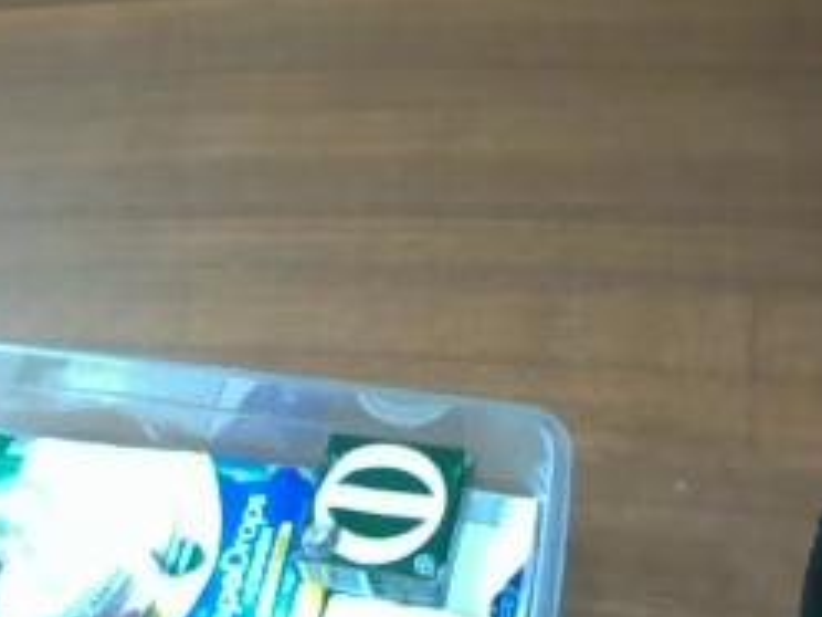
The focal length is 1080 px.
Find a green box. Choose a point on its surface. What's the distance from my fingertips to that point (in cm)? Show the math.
Where the fingertips would meet: pixel (316, 553), depth ≈ 9.5 cm
Green box: pixel (376, 548), depth ≈ 43.8 cm
Forward = object depth - fingertip depth = 43.8 - 9.5 = 34.3 cm
Right of the fingertips ≈ 2.4 cm
Down from the fingertips ≈ 12.4 cm
Total distance = √(forward² + right² + down²) = √(34.3² + 2.4² + 12.4²) = 36.6 cm
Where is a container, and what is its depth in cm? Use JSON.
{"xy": [14, 389], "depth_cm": 53.8}
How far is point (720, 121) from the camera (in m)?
0.660
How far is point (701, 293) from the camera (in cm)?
57.7
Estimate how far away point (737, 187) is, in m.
0.622
